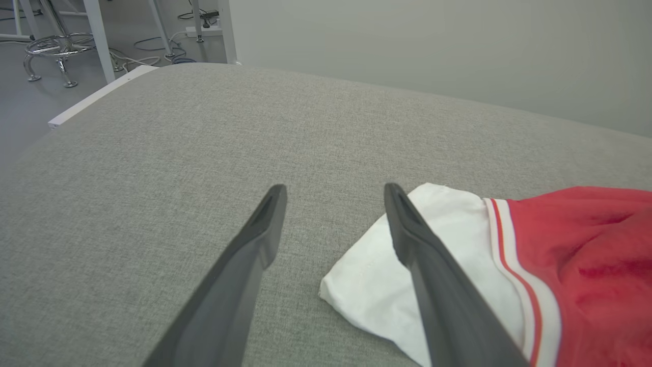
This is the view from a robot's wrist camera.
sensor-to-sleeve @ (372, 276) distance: 0.153 meters
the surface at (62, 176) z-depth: 0.197 meters
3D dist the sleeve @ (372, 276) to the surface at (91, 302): 0.164 meters
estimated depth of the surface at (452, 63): 0.538 meters
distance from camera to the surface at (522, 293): 0.146 meters
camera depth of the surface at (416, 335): 0.134 meters
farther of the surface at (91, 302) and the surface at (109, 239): The surface at (109, 239)
